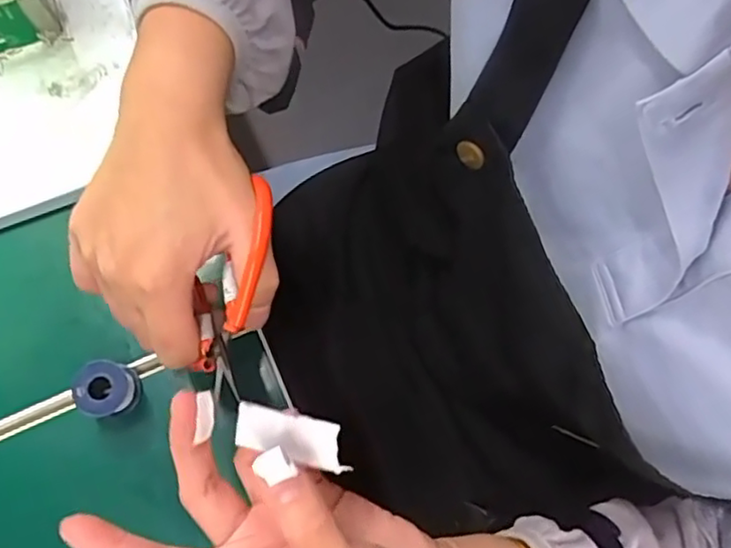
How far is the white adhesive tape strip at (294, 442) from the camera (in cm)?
25.9
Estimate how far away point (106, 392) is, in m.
0.34
